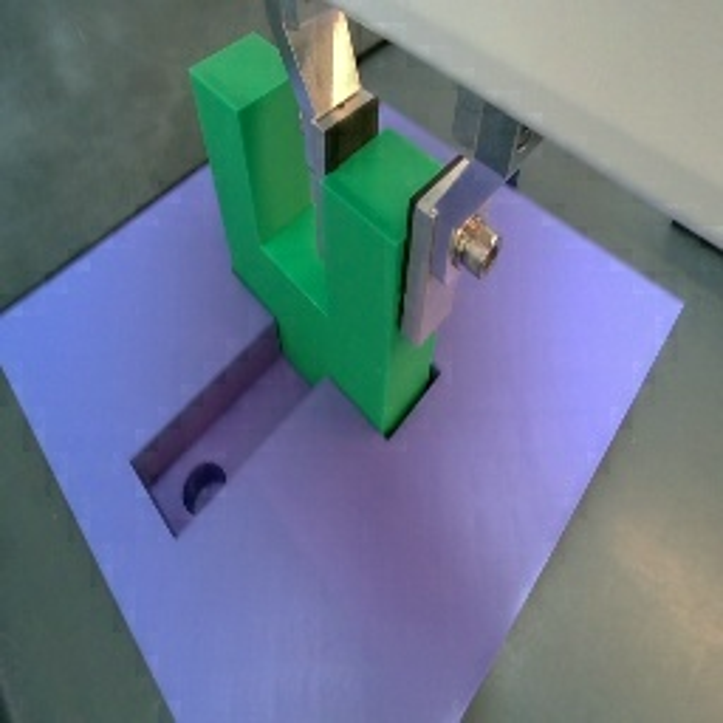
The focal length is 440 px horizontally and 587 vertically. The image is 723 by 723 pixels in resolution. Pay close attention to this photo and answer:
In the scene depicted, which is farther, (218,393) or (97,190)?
(97,190)

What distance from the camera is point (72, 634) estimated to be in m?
0.193

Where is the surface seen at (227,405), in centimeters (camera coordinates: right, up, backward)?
(-5.7, -1.4, -20.2)

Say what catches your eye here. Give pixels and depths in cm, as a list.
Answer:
- purple board (538, 456): 16.8 cm

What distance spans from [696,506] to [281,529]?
198mm

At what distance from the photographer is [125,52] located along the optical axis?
0.303 m

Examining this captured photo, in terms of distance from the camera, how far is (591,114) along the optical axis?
6.0cm

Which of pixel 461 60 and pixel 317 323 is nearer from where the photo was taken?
pixel 461 60

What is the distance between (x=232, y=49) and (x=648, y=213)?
0.941 ft

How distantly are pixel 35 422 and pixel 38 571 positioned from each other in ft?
0.207

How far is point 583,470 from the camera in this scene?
0.164 metres

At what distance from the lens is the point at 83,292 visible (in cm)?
21.3

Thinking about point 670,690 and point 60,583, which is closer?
point 670,690

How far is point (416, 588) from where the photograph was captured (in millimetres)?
148

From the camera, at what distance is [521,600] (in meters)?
0.145

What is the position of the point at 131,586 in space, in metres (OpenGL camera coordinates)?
(-0.076, -0.057, -0.150)

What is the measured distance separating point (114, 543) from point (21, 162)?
222 millimetres

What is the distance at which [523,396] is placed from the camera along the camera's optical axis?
17.9cm
